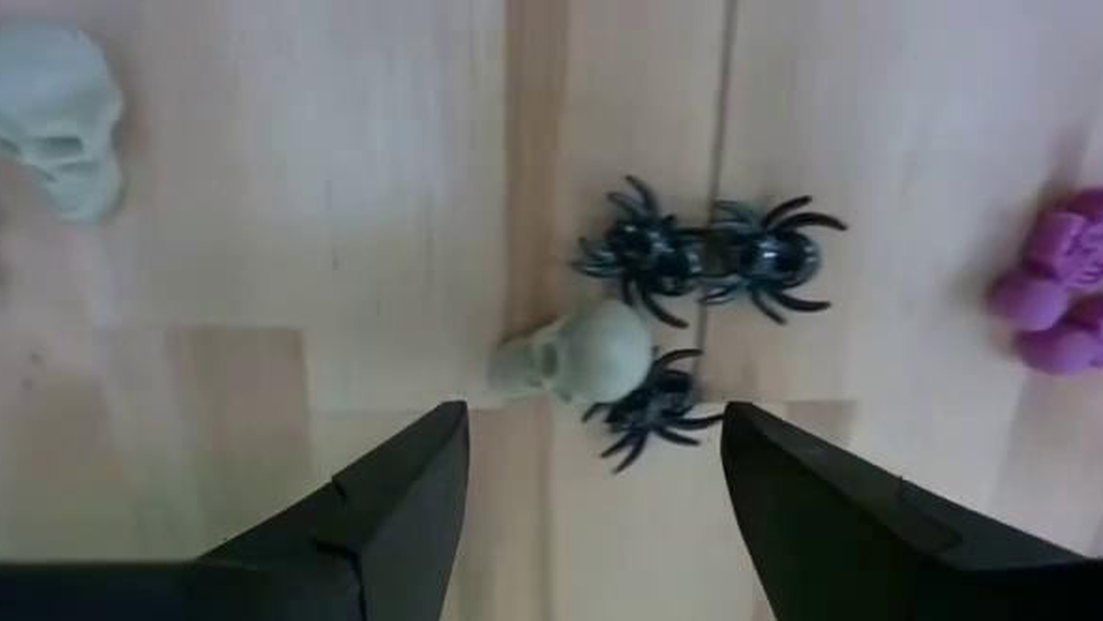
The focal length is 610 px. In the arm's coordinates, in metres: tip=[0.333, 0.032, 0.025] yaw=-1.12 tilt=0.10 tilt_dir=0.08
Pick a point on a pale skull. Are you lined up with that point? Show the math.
Pale skull: at (580, 363)
Spot straight below the gripper: (602, 403)
Offset right in the image ≈ -0.005 m
Offset up in the image ≈ 0.009 m
Image right, in the arm's axes = (cos(yaw), sin(yaw)) = (cos(-1.12), sin(-1.12)) = (0.436, -0.900)
Image up, in the arm's axes = (-sin(yaw), cos(yaw)) = (0.900, 0.436)
Move = offset right × image right + offset up × image up = -0.005 × (0.436, -0.900) + 0.009 × (0.900, 0.436) = (0.006, 0.008) m
Goal = tip + move = (0.333, 0.032) + (0.006, 0.008) = (0.339, 0.040) m
Length of the move = √(0.006² + 0.008²) = 0.010 m
Lined up (within 0.02 m)? 0.010 < 0.02, so yes
